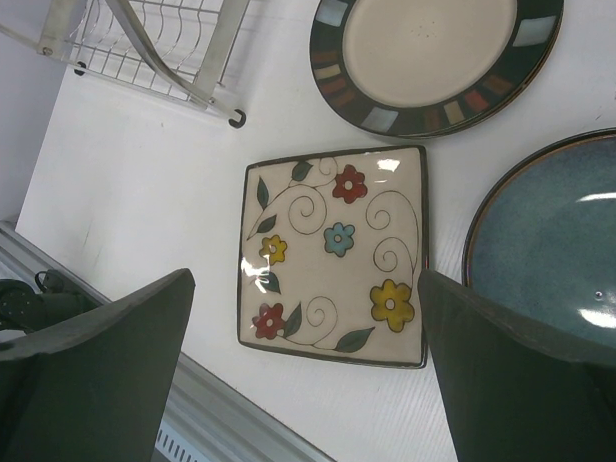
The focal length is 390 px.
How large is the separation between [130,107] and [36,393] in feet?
2.07

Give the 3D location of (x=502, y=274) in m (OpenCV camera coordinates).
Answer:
(0.163, 0.036, 0.326)

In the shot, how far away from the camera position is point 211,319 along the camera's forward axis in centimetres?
49.0

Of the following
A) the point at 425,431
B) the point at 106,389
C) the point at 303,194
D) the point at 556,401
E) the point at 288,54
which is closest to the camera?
the point at 556,401

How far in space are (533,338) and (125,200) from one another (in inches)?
23.94

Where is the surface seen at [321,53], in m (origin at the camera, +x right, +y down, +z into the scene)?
(0.014, -0.183, 0.402)

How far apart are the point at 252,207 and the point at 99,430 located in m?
0.38

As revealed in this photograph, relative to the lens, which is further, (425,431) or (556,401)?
(425,431)

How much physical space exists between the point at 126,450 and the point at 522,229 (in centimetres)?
32.4

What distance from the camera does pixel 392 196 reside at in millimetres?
392

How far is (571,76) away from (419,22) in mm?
144

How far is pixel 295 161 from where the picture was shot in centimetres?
43.9

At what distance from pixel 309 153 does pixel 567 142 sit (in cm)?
25.0

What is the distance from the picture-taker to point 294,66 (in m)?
0.47

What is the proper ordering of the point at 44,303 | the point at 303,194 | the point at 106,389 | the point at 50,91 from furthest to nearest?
the point at 50,91 > the point at 44,303 > the point at 303,194 > the point at 106,389

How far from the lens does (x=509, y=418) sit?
0.08m

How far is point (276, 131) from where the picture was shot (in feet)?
1.56

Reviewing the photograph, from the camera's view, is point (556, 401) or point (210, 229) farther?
point (210, 229)

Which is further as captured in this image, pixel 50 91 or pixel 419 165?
pixel 50 91

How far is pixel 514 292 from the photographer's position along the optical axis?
1.061ft

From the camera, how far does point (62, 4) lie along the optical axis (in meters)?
0.62

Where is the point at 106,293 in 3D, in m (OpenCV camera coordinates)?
(-0.308, 0.095, 0.590)

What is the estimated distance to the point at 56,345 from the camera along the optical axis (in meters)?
0.08
